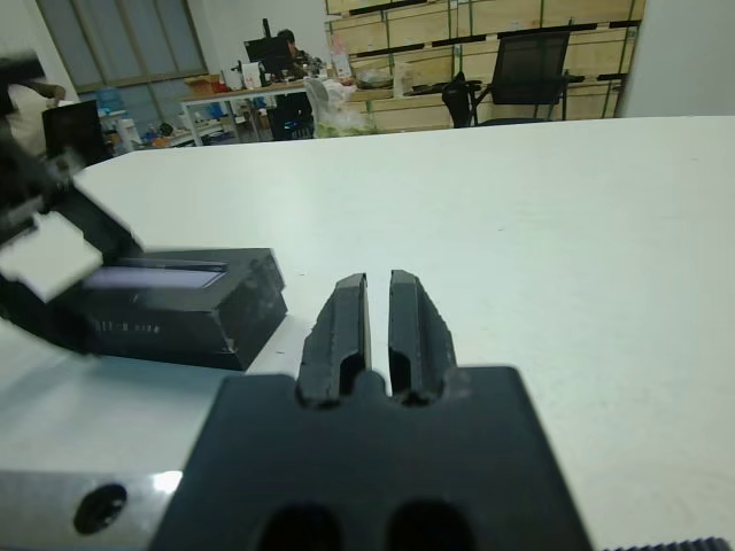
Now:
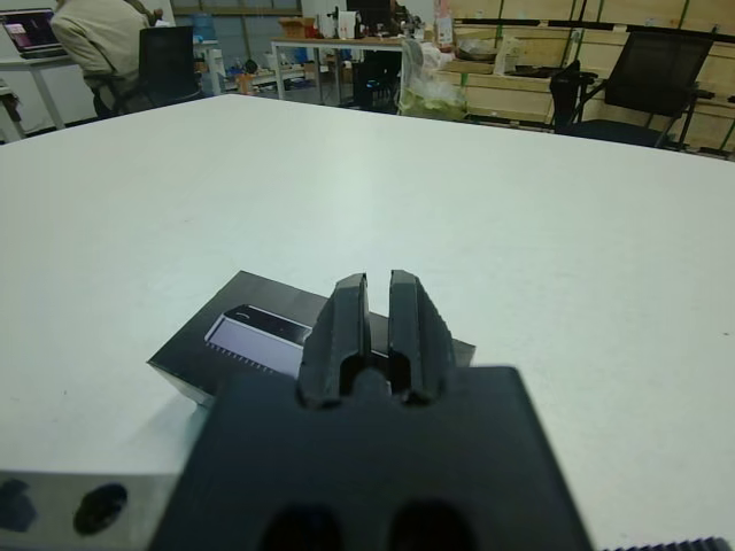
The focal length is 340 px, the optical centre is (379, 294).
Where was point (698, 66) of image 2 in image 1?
[563, 55]
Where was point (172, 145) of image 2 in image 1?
hidden
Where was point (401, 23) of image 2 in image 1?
[303, 66]
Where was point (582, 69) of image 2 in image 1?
[467, 78]
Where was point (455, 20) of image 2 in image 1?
[350, 55]
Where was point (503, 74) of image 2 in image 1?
[402, 95]
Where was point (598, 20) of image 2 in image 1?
[472, 33]
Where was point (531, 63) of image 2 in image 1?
[425, 82]
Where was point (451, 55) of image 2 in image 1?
[354, 87]
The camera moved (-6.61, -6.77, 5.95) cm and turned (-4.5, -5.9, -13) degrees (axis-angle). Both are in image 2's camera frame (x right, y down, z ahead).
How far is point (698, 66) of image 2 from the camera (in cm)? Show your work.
Match in image 1: (563, 55)
Lens distortion: too large to triangulate
Estimated depth ≈ 158.0 cm
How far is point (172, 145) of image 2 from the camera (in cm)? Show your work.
Match in image 1: hidden, so can't triangulate
Estimated depth ≈ 45.4 cm
